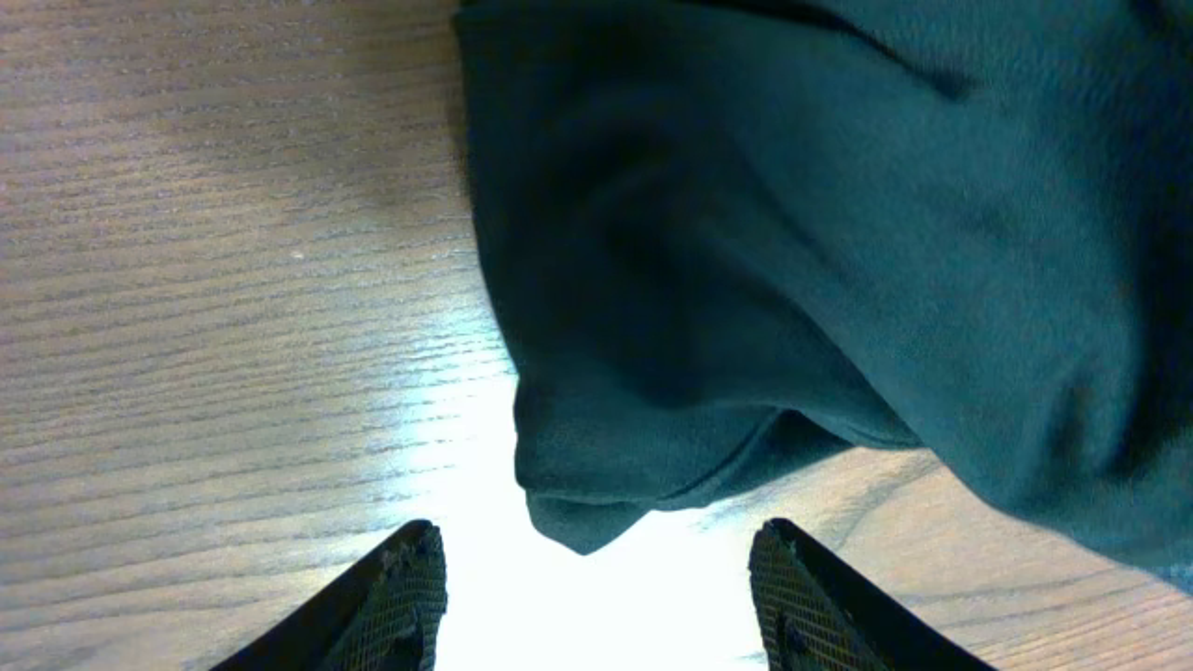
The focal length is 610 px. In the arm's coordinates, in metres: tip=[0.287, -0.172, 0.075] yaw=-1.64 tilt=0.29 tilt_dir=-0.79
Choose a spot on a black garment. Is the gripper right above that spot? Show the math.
Black garment: at (834, 207)
Spot straight below the gripper: (550, 408)
Offset right in the picture ≈ 0.070 m
Offset up in the picture ≈ 0.052 m
Picture right, in the arm's axes = (cos(yaw), sin(yaw)) = (cos(-1.64), sin(-1.64)) = (-0.069, -0.998)
Picture up, in the arm's axes = (-sin(yaw), cos(yaw)) = (0.998, -0.069)
Move = offset right × picture right + offset up × picture up = 0.070 × (-0.069, -0.998) + 0.052 × (0.998, -0.069) = (0.047, -0.073) m
New position = tip + move = (0.287, -0.172) + (0.047, -0.073) = (0.334, -0.245) m
Distance to move = √(0.047² + (-0.073)²) = 0.087 m
Lined up (within 0.02 m)? 0.087 ≥ 0.02, so no
